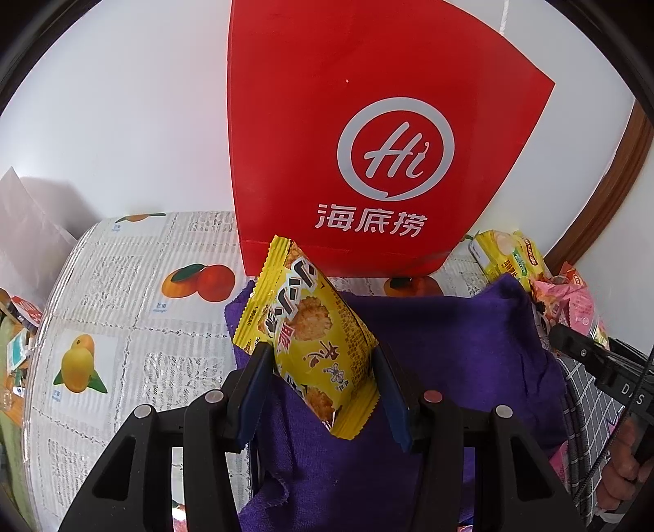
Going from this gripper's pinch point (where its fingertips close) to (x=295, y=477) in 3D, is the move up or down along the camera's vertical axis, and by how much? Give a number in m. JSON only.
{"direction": "down", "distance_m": 0.108}

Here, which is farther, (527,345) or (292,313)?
(527,345)

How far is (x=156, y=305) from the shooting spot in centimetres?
21.4

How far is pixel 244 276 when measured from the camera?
257 millimetres

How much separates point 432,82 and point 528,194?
36.5cm

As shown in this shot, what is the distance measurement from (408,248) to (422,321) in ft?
0.240

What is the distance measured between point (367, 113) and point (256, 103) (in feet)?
0.213

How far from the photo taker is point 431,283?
0.295m

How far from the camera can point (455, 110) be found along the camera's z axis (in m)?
0.116

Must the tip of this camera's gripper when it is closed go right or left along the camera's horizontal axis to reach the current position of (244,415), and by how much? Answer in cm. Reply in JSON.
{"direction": "left", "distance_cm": 2.4}

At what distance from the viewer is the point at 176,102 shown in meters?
0.181

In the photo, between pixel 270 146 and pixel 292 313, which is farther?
pixel 270 146

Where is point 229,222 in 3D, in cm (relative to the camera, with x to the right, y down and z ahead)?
(-11.9, -8.0, 30.1)

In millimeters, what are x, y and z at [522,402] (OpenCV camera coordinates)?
(234, 138, 199)

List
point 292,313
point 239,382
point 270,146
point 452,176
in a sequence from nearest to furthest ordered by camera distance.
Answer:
point 239,382, point 292,313, point 270,146, point 452,176

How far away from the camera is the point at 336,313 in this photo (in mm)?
102

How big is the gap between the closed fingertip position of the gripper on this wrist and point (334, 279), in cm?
14.4

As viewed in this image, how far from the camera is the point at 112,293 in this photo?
0.681 feet

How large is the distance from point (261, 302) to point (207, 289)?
0.154 m

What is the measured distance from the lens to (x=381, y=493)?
0.469 feet

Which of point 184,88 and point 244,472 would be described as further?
point 184,88

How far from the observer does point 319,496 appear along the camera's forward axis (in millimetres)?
138

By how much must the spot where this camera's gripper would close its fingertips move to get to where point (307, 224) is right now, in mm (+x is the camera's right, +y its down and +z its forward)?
(-12, -83, 70)

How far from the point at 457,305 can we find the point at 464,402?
101 mm

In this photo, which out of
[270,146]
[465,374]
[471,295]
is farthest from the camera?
[471,295]

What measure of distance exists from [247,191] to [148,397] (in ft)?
0.618

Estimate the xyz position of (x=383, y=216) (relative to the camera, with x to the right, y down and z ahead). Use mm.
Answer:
(50, -55, 197)
